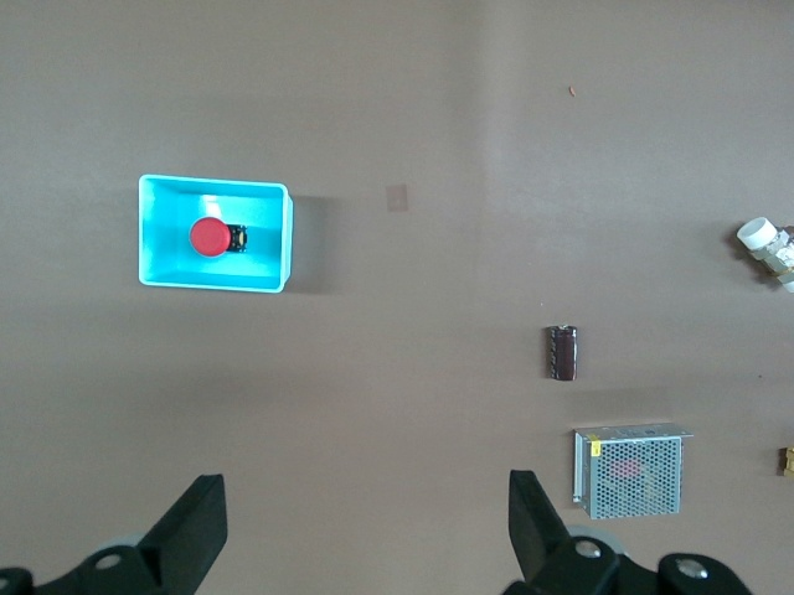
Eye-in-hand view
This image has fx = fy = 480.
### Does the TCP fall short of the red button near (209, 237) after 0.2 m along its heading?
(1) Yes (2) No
1

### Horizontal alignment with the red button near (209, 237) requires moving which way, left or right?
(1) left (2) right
1

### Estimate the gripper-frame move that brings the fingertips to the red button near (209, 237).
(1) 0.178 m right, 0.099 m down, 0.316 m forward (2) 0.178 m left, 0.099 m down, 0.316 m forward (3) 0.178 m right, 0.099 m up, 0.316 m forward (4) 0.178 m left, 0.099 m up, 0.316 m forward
4

